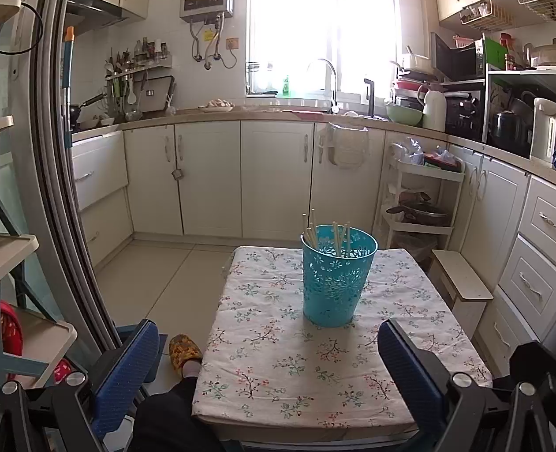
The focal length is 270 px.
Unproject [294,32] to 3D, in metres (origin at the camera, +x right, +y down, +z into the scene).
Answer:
(0.130, -1.385, 1.585)

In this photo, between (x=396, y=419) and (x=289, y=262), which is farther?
(x=289, y=262)

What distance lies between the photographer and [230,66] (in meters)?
1.648

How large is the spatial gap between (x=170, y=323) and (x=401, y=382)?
1106 mm

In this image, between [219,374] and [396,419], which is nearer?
[396,419]

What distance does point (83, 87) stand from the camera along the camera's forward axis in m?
1.438

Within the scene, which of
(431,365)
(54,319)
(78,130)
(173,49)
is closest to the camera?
(431,365)

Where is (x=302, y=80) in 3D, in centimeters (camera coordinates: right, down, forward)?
(17.8, -102.6, 171.7)

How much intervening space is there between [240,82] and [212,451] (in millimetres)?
1944

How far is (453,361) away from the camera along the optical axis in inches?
14.38

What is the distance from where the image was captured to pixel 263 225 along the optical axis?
1.529 meters

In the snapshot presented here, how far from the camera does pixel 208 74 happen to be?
5.475ft

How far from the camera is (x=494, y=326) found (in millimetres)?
746

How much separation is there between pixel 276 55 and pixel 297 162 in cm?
93.9

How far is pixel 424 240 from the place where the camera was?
1.281 metres

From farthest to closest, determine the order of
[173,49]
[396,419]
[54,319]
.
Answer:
[173,49] > [54,319] > [396,419]

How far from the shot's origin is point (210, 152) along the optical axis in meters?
1.374

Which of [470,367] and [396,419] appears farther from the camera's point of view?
[470,367]

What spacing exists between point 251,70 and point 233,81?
152mm

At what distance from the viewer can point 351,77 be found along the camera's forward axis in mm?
1687

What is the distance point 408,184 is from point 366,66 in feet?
3.251

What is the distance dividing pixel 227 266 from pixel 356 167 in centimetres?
85.8

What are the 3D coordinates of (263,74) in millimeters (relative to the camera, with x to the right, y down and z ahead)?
(-93, -1078, 1714)
